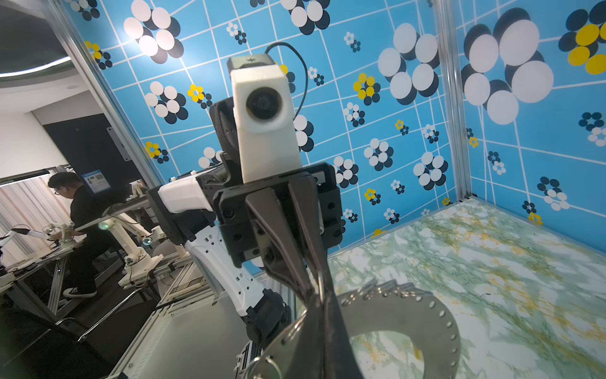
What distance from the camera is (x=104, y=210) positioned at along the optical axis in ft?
2.831

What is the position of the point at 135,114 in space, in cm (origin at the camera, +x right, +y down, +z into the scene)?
(-55.6, -19.4, 63.5)

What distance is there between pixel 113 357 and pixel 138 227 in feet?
2.551

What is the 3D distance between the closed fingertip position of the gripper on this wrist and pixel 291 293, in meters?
0.614

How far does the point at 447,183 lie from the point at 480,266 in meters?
0.382

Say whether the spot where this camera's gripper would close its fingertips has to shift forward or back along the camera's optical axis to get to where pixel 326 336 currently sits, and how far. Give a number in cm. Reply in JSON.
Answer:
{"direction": "back", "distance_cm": 2.7}

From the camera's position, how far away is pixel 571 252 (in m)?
0.487

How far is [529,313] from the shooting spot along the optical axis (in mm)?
415

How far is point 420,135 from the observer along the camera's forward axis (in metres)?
0.779

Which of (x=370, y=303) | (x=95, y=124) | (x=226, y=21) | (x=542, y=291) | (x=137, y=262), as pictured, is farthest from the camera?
(x=137, y=262)

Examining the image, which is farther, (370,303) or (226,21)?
(226,21)

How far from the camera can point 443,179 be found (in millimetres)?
840

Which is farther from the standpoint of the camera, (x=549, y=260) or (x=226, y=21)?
(x=226, y=21)

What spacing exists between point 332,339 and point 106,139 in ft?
3.240

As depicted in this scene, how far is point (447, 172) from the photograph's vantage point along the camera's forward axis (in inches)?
32.87

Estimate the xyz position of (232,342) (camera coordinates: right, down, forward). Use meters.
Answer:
(-0.244, 0.414, 0.588)

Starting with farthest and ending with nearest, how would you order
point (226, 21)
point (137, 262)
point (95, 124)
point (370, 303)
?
point (137, 262), point (95, 124), point (226, 21), point (370, 303)

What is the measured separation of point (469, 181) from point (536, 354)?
577 millimetres

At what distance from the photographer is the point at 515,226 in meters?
0.604

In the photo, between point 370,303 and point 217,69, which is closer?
point 370,303

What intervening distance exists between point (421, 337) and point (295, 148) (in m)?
0.142

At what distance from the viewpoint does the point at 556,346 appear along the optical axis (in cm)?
36.0

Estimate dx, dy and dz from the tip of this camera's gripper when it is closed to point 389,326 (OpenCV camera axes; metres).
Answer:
(0.037, 0.020, 0.018)

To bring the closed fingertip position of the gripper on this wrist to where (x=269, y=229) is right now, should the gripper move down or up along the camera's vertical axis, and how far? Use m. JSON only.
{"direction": "up", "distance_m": 0.023}

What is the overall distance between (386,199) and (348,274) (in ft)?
1.038

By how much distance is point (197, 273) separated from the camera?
98.2 cm

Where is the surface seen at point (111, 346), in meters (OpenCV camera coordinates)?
(-1.259, 0.920, 1.281)
